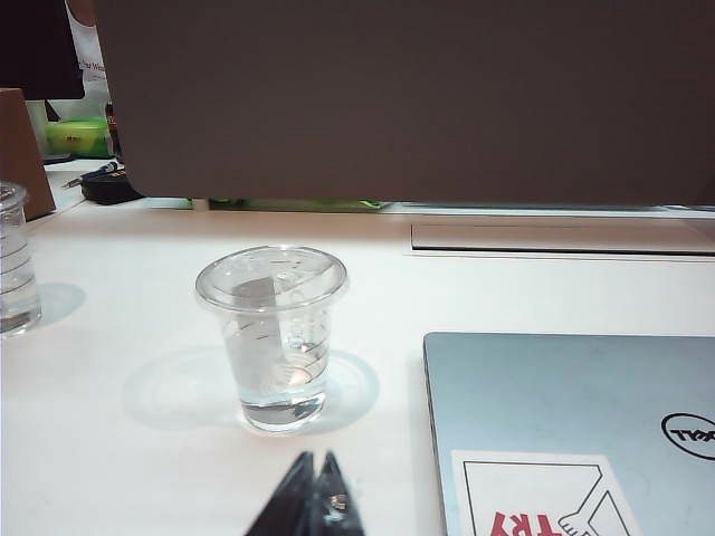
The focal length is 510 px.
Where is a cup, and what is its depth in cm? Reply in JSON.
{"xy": [272, 295], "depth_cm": 31.4}
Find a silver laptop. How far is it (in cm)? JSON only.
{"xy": [629, 401], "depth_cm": 34.0}
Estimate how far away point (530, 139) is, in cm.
67.6
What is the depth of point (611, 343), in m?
0.401
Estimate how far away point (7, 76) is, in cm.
79.6
